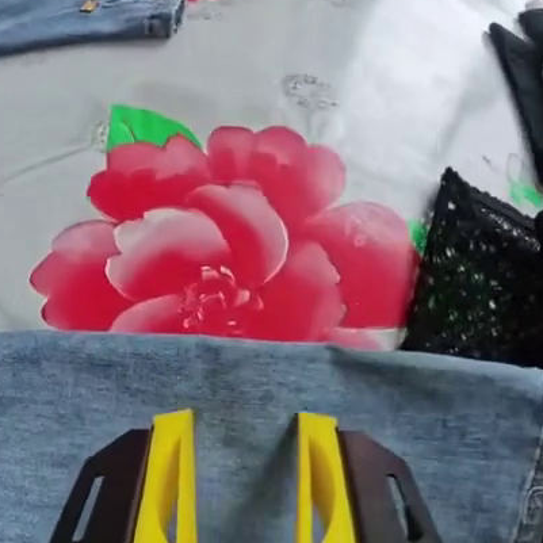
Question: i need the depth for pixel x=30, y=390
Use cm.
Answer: 14.5

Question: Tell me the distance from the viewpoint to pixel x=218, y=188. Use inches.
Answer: 8.3

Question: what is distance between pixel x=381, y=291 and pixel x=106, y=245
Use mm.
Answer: 145

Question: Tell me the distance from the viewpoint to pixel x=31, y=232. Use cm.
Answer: 19.0

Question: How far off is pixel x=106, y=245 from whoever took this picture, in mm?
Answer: 192

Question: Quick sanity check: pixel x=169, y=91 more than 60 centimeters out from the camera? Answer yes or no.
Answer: no

